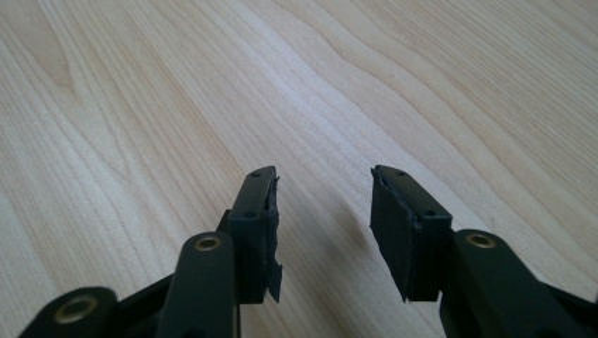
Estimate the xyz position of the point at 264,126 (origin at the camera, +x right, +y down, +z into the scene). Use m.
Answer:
(-0.015, -0.018, 0.132)

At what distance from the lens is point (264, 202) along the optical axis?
7.7 centimetres

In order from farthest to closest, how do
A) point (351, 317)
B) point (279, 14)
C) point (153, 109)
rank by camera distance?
1. point (279, 14)
2. point (153, 109)
3. point (351, 317)

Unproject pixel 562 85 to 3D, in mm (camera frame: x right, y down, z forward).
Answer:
(129, -41, 149)

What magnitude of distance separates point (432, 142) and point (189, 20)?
0.128m

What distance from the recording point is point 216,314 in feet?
0.161

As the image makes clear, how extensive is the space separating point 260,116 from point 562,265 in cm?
13.5

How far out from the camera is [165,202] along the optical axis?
0.118 m

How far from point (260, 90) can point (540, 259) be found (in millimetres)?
134

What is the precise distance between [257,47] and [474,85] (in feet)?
0.346

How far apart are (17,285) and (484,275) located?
14.0 centimetres

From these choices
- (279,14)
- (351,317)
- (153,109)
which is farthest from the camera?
(279,14)

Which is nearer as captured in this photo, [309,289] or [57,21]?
[309,289]

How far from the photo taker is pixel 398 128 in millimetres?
135

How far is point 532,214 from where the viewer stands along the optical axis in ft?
0.412

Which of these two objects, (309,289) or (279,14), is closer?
(309,289)

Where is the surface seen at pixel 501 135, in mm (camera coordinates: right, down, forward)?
(91, -15, 137)

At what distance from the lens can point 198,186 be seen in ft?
0.397

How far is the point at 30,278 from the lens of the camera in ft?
0.343

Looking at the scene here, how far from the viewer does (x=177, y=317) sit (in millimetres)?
48

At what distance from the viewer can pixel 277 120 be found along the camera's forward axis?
13.3cm

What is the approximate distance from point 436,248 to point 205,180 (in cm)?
8.7
